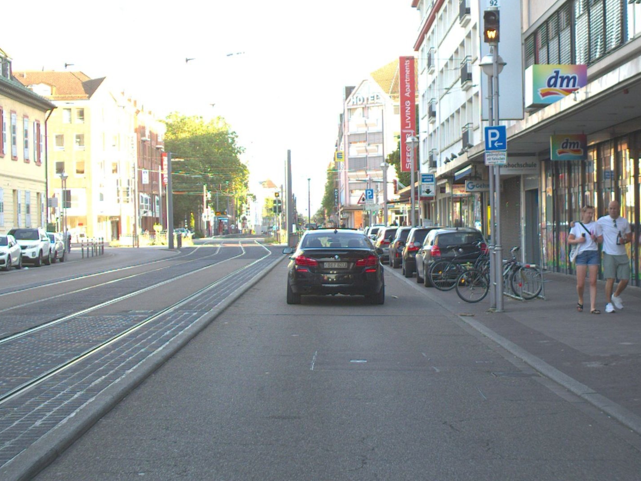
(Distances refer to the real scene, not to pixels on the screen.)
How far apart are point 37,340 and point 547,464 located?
1114 cm

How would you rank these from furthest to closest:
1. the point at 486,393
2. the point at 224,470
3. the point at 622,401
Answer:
1. the point at 486,393
2. the point at 622,401
3. the point at 224,470

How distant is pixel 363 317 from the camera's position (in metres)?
25.7

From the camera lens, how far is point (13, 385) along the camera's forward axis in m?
14.3

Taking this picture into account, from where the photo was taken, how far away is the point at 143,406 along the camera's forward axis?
42.3ft

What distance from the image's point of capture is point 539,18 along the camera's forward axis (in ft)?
158

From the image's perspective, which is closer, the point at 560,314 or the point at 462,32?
the point at 560,314

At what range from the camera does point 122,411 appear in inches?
488

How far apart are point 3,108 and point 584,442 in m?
68.9

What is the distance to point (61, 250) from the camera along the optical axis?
7000cm

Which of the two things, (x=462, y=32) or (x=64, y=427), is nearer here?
(x=64, y=427)

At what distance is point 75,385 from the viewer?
13993mm

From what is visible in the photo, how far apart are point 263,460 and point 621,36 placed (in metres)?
25.2

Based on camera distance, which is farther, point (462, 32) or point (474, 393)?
point (462, 32)

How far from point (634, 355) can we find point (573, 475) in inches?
333

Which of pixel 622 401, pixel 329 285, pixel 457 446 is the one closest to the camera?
pixel 457 446

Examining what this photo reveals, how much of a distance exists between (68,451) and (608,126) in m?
24.6

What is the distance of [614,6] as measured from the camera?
3450 cm

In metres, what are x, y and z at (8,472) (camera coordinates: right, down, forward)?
(-1.82, 1.34, 8.98)

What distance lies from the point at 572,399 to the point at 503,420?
1791mm

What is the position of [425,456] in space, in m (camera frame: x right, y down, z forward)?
(0.70, 1.43, 10.21)

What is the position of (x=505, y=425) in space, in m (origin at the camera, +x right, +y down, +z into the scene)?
(1.43, 1.41, 11.85)

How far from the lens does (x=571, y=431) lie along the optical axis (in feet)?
37.7
